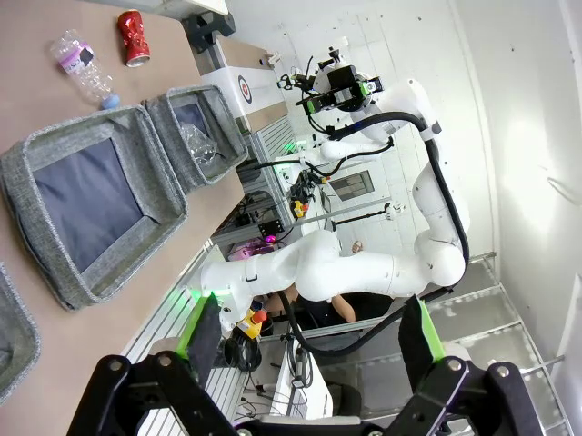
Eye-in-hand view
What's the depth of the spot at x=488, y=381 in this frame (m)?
Around 0.09 m.
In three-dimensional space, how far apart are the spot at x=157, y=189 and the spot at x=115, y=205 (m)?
0.09 m or so.
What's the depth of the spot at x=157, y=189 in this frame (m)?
Roughly 0.56 m.
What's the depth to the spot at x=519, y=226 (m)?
Around 2.82 m.
